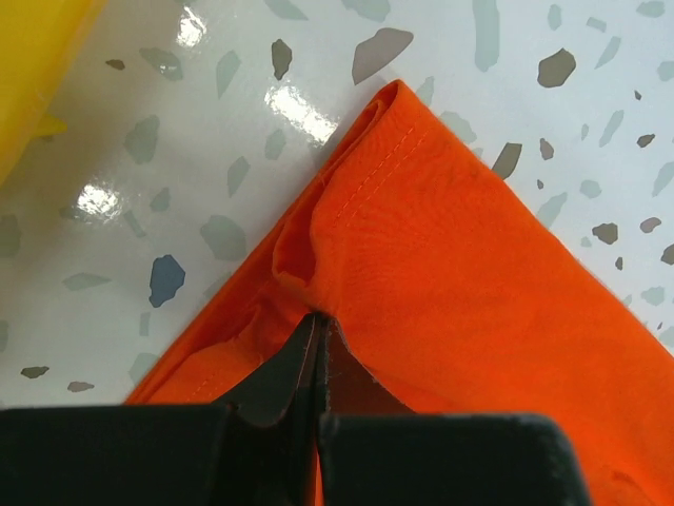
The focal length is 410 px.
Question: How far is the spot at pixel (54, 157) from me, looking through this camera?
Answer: 13.2 cm

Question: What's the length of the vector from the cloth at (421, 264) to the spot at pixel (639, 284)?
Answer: 14.2 cm

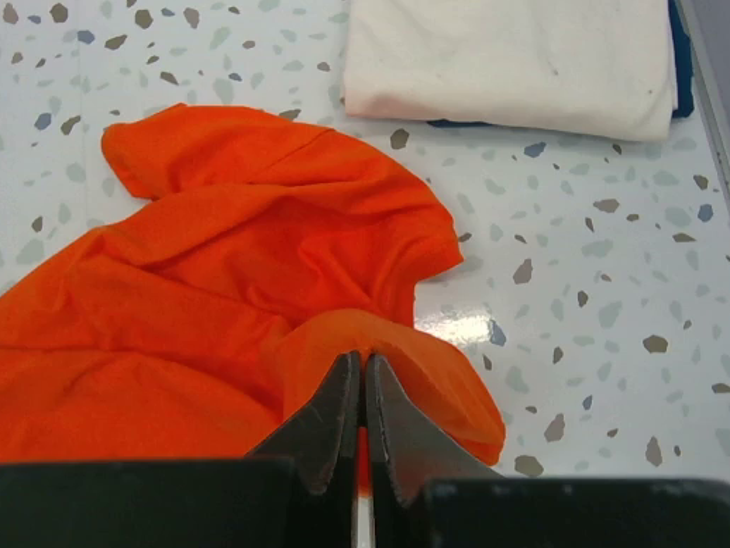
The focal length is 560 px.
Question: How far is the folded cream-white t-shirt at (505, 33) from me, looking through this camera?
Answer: 41.4 cm

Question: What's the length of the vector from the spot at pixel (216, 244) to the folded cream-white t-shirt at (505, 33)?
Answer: 26.1 cm

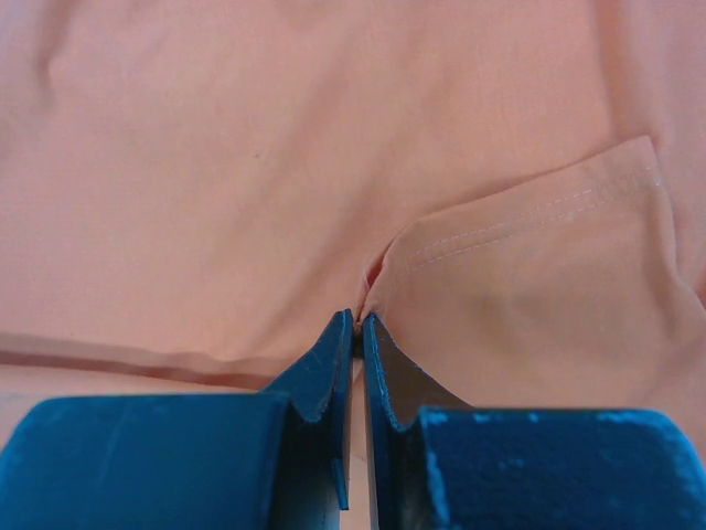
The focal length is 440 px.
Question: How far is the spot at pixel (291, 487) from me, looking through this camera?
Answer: 4.5 cm

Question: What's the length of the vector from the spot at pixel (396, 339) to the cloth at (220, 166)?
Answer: 11.2 cm

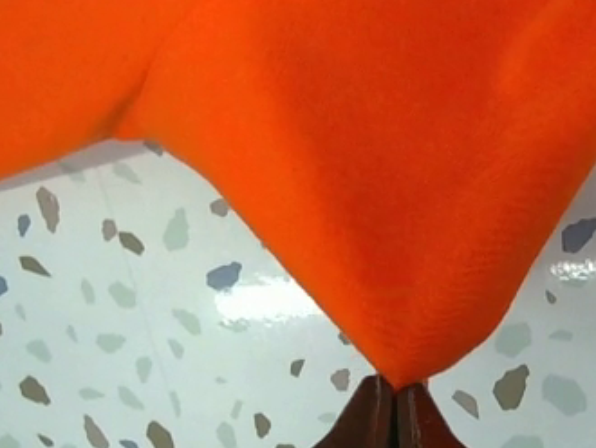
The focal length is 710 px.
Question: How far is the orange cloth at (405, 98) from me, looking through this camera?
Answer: 23.2 cm

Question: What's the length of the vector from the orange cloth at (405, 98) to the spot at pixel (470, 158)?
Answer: 2.9 cm

